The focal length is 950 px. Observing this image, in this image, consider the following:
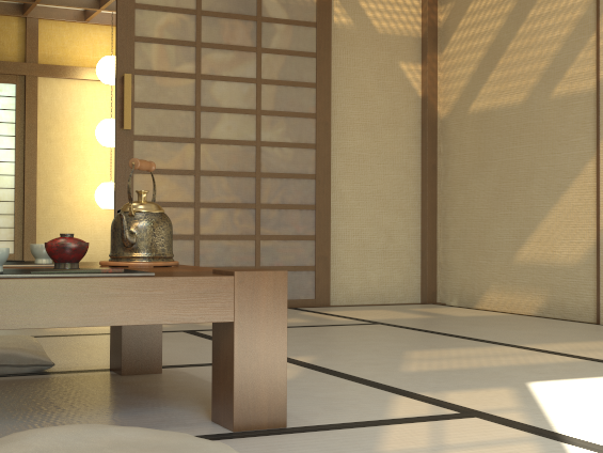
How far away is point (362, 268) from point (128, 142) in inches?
66.5

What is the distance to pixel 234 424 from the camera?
206 centimetres

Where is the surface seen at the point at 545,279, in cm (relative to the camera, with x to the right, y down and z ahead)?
(132, 28, 520)

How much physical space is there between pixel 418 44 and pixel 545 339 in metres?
2.64

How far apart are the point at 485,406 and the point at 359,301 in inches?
135

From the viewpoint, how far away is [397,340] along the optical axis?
12.8 ft

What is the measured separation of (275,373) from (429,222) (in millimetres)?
4018

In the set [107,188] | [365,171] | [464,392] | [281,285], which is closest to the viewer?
[281,285]

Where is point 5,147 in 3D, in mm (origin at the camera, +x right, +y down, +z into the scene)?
(-3378, -896, 10628)

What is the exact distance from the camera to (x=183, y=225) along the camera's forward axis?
5.24 metres

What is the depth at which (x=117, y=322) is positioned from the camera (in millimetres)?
1945

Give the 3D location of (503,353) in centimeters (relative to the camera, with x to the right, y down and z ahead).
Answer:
(74, 46, 352)

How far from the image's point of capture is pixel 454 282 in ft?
19.5

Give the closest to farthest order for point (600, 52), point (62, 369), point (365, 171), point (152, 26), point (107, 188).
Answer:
point (62, 369) → point (600, 52) → point (152, 26) → point (365, 171) → point (107, 188)

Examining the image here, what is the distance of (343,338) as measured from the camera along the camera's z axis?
3948 mm

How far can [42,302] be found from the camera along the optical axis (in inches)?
73.8

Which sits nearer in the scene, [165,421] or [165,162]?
[165,421]

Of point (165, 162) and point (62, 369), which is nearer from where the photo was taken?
point (62, 369)

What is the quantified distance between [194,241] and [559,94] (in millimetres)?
2124

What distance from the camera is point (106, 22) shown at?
1108cm

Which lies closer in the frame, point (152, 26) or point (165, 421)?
point (165, 421)

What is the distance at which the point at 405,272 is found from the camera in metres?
6.02

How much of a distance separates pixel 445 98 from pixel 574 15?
1.17 metres
